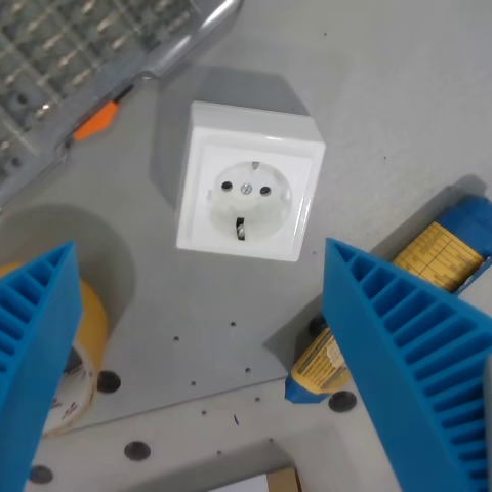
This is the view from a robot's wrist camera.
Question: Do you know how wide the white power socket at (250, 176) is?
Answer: Roughly 6.2 cm

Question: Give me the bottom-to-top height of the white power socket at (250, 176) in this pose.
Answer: Roughly 5.0 cm

